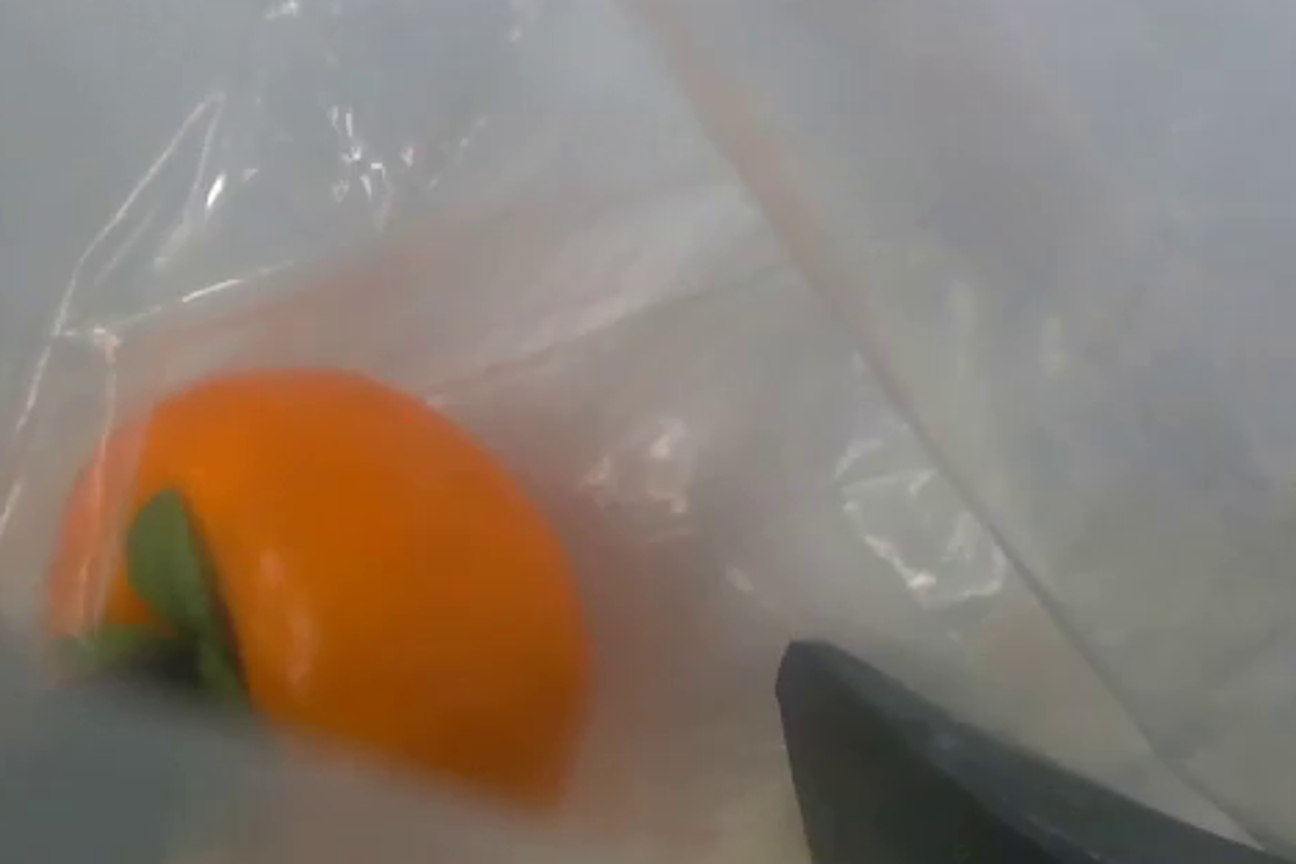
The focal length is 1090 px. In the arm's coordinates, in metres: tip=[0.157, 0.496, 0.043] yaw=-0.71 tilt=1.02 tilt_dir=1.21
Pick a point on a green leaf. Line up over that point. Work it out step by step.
Green leaf: pixel (167, 560)
Going straight down, the gripper lands at: (487, 668)
Gap right in the image ≈ -0.022 m
Gap up in the image ≈ 0.014 m
Image right, in the arm's axes = (cos(yaw), sin(yaw)) = (cos(-0.71), sin(-0.71)) = (0.758, -0.652)
Image up, in the arm's axes = (-sin(yaw), cos(yaw)) = (0.652, 0.758)
Move = gap right × image right + gap up × image up = -0.022 × (0.758, -0.652) + 0.014 × (0.652, 0.758) = (-0.008, 0.025) m
Target = tip + move = (0.157, 0.496) + (-0.008, 0.025) = (0.149, 0.521) m
Distance to move = √((-0.008)² + 0.025²) = 0.026 m
Lined up already (within 0.02 m)? 0.026 ≥ 0.02, so no
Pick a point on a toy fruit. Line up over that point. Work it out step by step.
Toy fruit: pixel (339, 566)
Going straight down, the gripper lands at: (487, 668)
Gap right in the image ≈ -0.001 m
Gap up in the image ≈ 0.014 m
Image right, in the arm's axes = (cos(yaw), sin(yaw)) = (cos(-0.71), sin(-0.71)) = (0.758, -0.652)
Image up, in the arm's axes = (-sin(yaw), cos(yaw)) = (0.652, 0.758)
Move = gap right × image right + gap up × image up = -0.001 × (0.758, -0.652) + 0.014 × (0.652, 0.758) = (0.008, 0.011) m
Target = tip + move = (0.157, 0.496) + (0.008, 0.011) = (0.165, 0.507) m
Distance to move = √(0.008² + 0.011²) = 0.014 m
Lined up already (within 0.02 m)? 0.014 < 0.02, so yes
